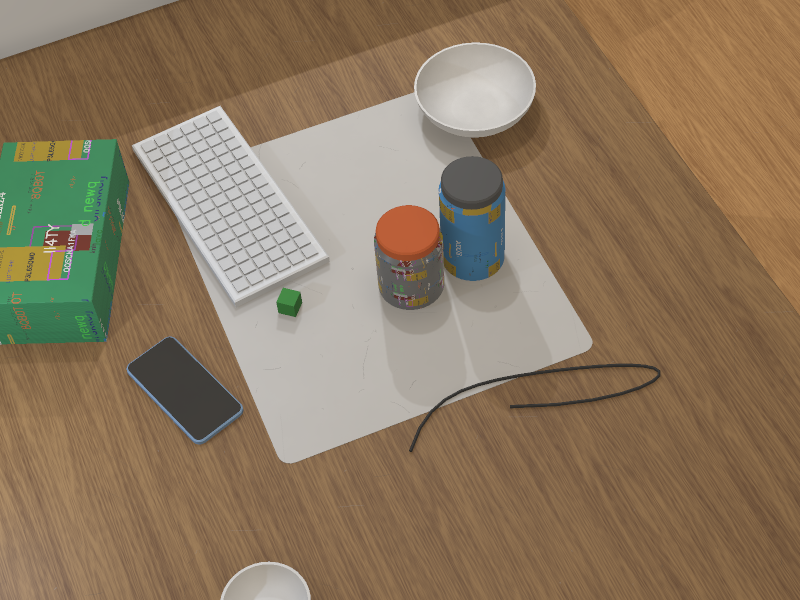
distance the keyboard at (230, 206) to the box at (59, 239) (cm) = 22
the box at (59, 239) camera range (cm) = 178
the block at (289, 302) / point (775, 137) distance (cm) = 143
distance from point (259, 382) to point (466, 236) (cm) = 30
